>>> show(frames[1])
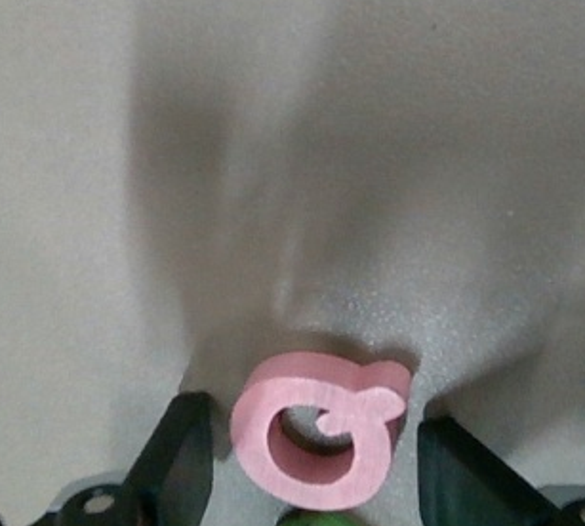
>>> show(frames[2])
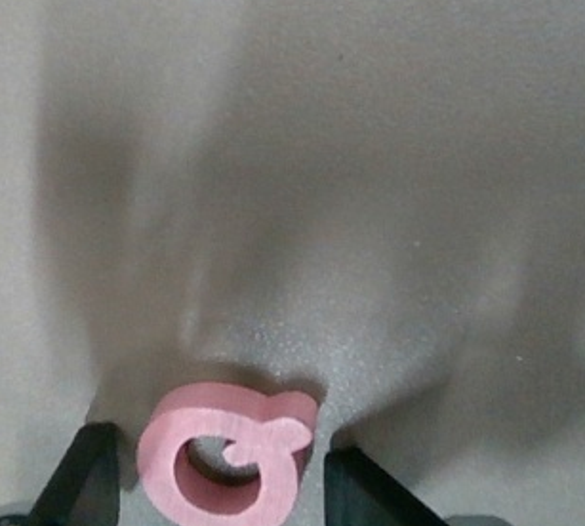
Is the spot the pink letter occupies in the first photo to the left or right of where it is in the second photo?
right
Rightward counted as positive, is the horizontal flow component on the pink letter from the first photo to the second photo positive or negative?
negative
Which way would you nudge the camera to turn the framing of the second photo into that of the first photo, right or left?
left
